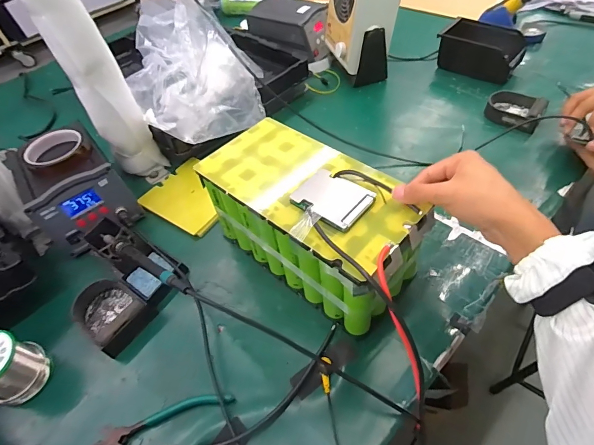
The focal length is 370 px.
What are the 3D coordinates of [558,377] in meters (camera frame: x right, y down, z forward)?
(0.200, 0.119, 0.271)

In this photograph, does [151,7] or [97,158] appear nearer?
[97,158]

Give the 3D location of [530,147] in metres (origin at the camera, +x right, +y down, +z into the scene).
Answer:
(0.418, -0.133, 0.633)

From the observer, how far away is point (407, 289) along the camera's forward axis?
1.613ft

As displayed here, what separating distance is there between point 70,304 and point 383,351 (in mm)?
429

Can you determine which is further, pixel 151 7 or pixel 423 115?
pixel 423 115

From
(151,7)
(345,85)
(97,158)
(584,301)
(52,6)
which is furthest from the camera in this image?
(345,85)

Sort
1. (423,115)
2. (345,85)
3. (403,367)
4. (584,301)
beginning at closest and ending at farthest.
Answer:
1. (584,301)
2. (403,367)
3. (423,115)
4. (345,85)

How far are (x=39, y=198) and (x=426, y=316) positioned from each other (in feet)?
1.82

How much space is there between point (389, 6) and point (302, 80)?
0.22 m

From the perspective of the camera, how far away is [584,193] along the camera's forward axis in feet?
2.33

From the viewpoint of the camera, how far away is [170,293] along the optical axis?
1.733 ft

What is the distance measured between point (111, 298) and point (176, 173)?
24.7 cm

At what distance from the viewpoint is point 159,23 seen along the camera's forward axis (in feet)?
2.14

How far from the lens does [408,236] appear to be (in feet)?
1.24

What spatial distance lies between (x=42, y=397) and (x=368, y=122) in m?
0.68

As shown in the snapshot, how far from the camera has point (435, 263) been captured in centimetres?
51.1

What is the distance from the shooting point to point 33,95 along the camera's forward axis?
3.090 feet

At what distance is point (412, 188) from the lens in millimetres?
374

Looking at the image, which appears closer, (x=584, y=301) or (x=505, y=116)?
(x=584, y=301)

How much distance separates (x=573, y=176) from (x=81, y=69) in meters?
0.77

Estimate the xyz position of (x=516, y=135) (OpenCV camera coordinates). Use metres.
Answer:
(0.411, -0.164, 0.666)

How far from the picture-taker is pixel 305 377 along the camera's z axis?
1.405 feet
